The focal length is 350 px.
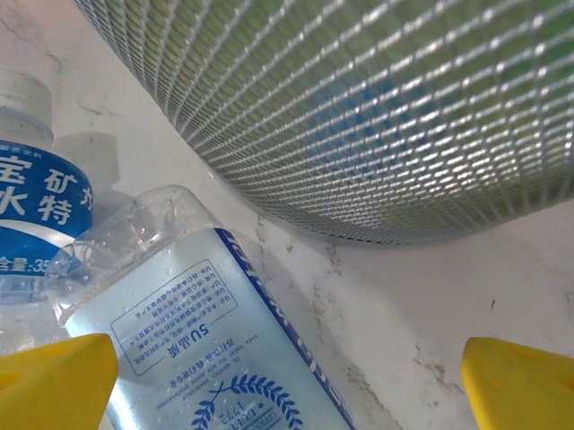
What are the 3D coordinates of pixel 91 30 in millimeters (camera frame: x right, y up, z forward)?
(-111, 107, 199)

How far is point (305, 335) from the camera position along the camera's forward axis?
0.148 meters

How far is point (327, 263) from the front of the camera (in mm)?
156

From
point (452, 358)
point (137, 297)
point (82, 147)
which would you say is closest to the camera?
point (137, 297)

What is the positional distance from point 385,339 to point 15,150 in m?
0.153

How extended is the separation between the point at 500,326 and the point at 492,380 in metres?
0.077

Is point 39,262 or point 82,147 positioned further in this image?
point 82,147

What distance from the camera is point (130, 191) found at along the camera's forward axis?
0.558ft

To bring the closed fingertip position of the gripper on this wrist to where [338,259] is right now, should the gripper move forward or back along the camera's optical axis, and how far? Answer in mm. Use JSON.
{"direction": "forward", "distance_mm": 63}

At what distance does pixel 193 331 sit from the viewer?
95 mm

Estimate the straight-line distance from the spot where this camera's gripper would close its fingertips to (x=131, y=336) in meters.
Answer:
0.044

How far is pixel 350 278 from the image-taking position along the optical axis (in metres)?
0.154

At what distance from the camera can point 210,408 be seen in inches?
3.58

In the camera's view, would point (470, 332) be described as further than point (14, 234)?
Yes

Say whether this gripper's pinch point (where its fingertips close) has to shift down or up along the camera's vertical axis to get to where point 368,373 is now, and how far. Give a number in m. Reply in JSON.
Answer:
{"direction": "down", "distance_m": 0.027}

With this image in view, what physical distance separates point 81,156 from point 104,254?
9.4 centimetres

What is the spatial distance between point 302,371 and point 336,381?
5.2 cm

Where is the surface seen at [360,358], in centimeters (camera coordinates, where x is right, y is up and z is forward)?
(3.0, -5.8, 14.4)

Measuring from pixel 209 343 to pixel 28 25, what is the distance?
0.727 feet

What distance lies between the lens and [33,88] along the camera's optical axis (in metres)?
0.142

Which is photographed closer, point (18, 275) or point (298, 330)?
point (18, 275)

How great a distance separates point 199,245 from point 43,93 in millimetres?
106

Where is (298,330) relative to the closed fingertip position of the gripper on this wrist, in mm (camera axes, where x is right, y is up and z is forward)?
(4, -11, 56)

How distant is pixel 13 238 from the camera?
111mm

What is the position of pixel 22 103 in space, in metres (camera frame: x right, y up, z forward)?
(-0.104, 0.045, 0.138)

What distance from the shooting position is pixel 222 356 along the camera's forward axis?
9.4cm

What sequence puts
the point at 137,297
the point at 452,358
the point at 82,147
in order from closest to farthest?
the point at 137,297
the point at 452,358
the point at 82,147
